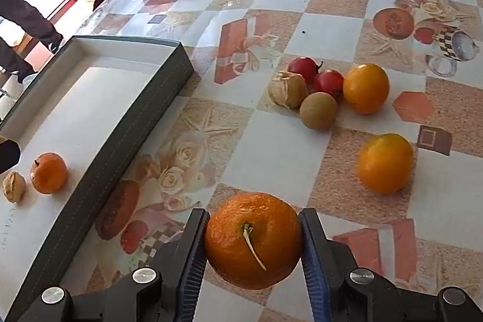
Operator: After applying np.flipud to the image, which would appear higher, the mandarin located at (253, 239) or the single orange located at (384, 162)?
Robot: the mandarin
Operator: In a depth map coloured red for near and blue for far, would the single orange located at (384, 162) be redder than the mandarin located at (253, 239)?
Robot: no
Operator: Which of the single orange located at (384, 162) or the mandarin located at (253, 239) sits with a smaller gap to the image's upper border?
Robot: the single orange
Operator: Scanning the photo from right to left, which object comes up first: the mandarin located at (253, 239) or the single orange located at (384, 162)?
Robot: the single orange
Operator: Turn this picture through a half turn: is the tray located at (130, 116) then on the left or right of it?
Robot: right
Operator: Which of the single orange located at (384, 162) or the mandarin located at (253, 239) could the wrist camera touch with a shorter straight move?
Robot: the mandarin
